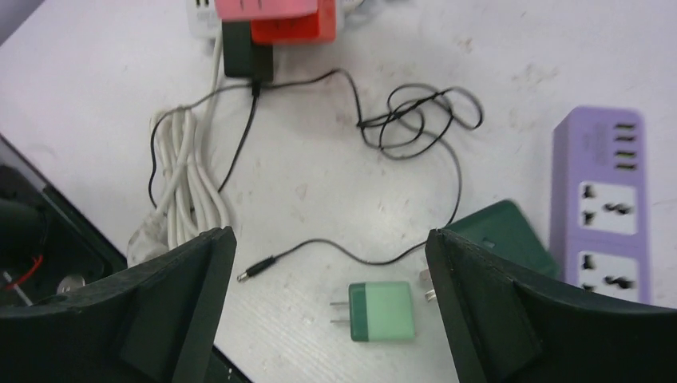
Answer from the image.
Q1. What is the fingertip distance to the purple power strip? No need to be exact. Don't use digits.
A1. Two hundred two millimetres.

